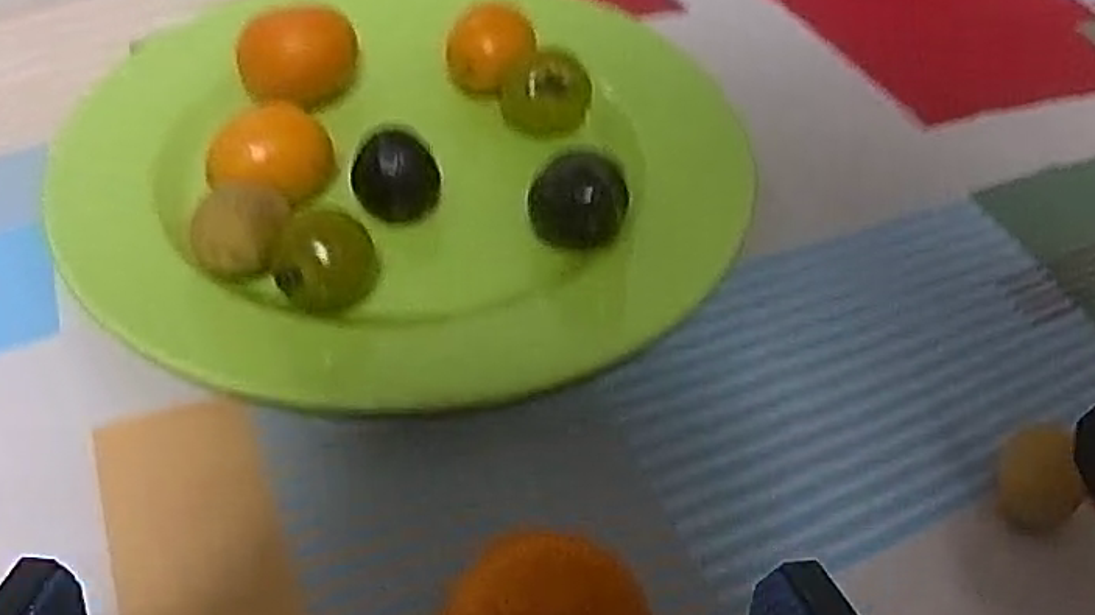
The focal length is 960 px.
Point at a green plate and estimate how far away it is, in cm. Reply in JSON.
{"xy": [475, 315], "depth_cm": 25.1}
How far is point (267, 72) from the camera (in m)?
0.31
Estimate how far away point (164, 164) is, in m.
0.29
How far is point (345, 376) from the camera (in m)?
0.23
